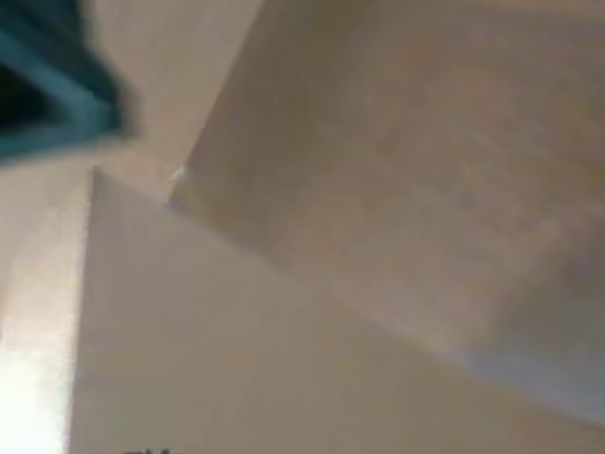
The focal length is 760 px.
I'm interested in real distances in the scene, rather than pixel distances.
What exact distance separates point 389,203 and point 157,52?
504 mm

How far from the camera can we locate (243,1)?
0.913m

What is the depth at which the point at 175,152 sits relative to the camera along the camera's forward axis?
95.6 cm

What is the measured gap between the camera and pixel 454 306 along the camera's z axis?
415 mm

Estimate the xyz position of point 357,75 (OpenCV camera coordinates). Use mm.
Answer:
(40, -117, 599)

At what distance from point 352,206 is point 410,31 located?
5.15 inches

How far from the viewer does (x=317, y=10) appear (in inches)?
27.89

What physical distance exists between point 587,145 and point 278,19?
18.88 inches

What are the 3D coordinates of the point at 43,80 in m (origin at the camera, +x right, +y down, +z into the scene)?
(-0.067, -0.038, 0.187)

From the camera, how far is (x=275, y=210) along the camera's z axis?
640 mm

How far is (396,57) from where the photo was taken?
0.556 meters

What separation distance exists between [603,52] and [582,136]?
43mm

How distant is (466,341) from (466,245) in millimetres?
53

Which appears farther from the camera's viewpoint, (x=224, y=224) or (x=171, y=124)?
(x=171, y=124)

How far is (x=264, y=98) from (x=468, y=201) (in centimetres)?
35.7

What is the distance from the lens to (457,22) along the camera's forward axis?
505 millimetres

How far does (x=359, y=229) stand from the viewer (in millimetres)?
519

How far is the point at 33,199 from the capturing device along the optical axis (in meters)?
0.926

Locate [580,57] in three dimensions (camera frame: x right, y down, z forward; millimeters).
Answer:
(134, -84, 402)
